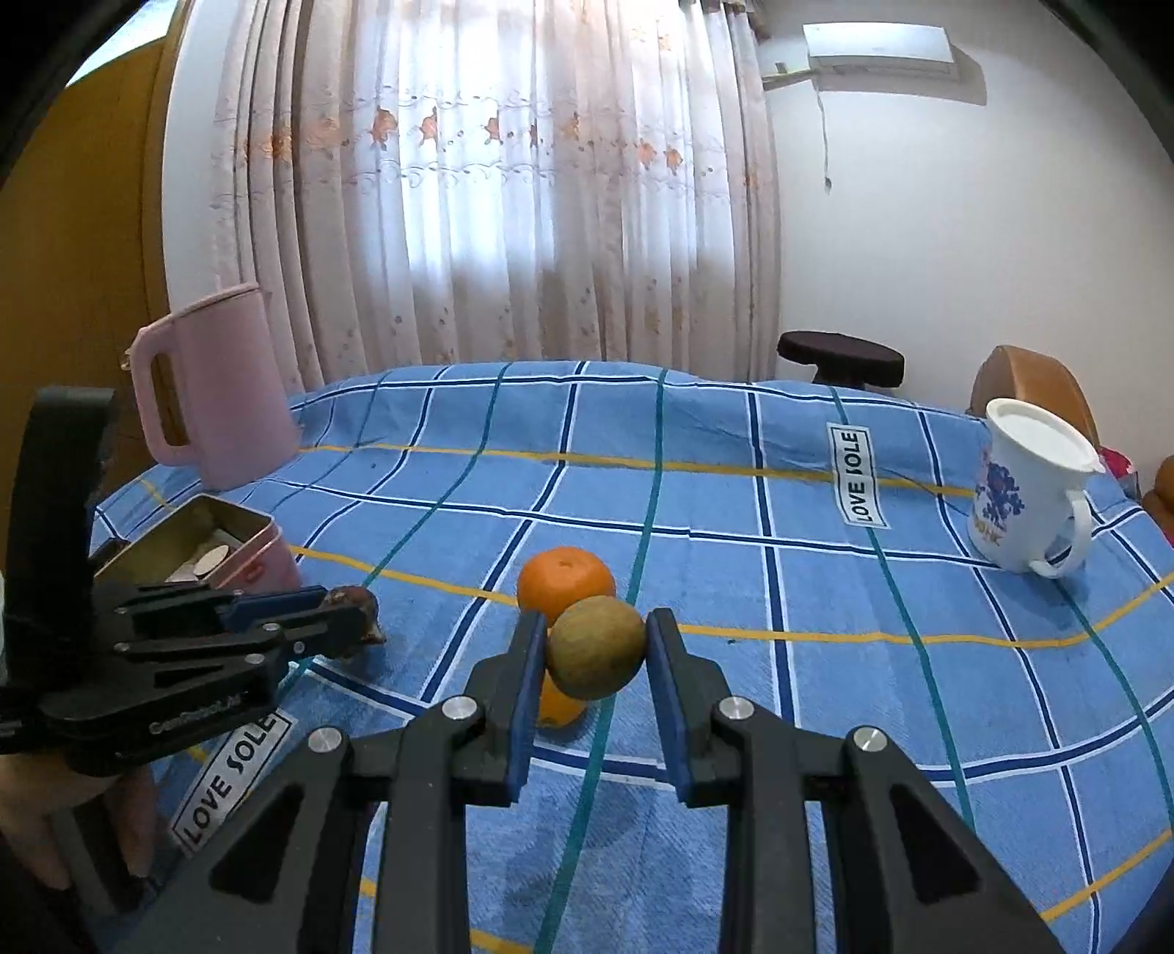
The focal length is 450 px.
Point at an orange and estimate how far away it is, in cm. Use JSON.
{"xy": [556, 577], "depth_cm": 20.2}
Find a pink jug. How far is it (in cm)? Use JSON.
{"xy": [242, 432], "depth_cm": 37.5}
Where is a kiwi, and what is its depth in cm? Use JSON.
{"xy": [596, 637], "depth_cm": 10.5}
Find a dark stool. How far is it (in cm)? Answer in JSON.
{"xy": [845, 362], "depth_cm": 162.3}
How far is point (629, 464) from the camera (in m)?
0.348
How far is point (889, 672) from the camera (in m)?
0.165
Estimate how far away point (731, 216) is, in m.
1.657
